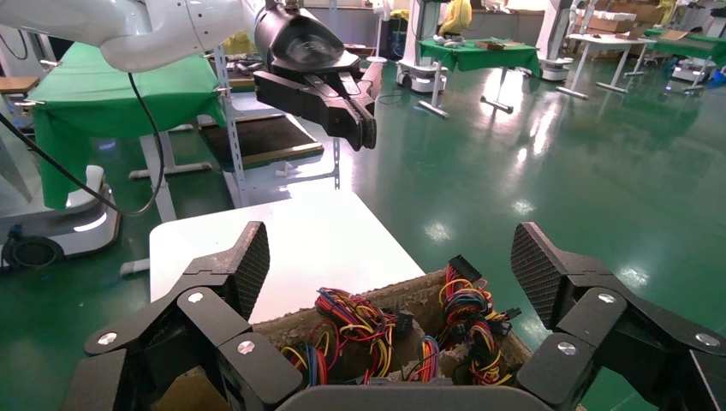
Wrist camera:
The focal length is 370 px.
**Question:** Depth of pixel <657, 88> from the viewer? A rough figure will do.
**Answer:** about 4.6 m

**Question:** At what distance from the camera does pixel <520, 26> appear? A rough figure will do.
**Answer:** about 5.2 m

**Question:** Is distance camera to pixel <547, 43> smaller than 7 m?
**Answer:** yes

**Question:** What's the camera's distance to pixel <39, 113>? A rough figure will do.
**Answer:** about 1.2 m

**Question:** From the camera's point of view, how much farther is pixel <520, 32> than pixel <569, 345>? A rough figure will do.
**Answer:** about 5.2 m

